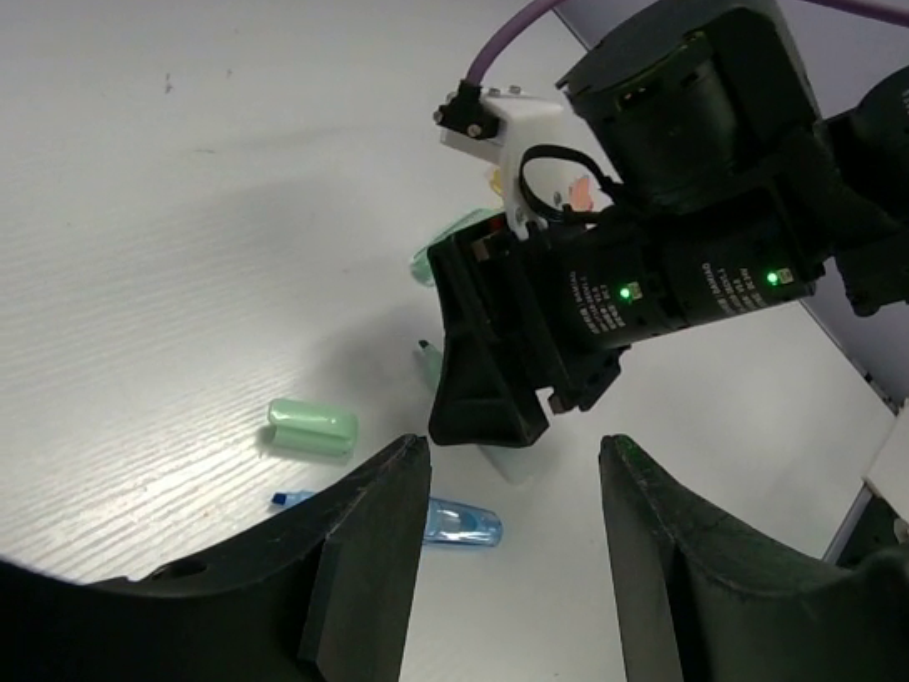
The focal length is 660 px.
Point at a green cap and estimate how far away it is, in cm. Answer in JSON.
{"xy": [324, 431], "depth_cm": 32.1}
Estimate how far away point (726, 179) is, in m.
0.222
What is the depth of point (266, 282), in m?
0.361
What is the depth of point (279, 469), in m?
0.314
